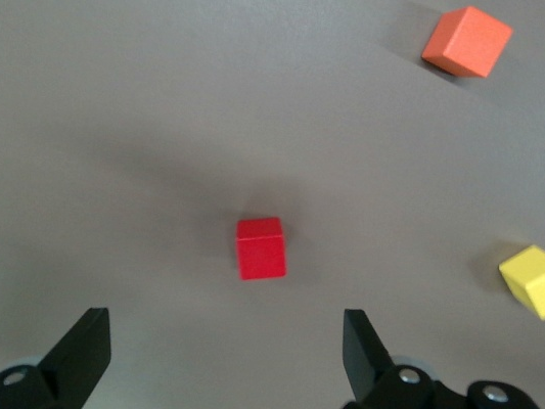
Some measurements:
<question>narrower than 20 millimeters, the red block at pixel [260, 237]?
A: No
B: Yes</question>
<answer>A</answer>
<question>Estimate the distance from the camera to the orange cube at pixel [468, 40].
A: 1621 millimeters
B: 359 millimeters
C: 763 millimeters</question>
<answer>B</answer>
<question>How far does the red block at pixel [260, 237] lie from the point of view of this shot?
A: 2542 millimeters
B: 404 millimeters
C: 1376 millimeters
D: 745 millimeters</question>
<answer>B</answer>
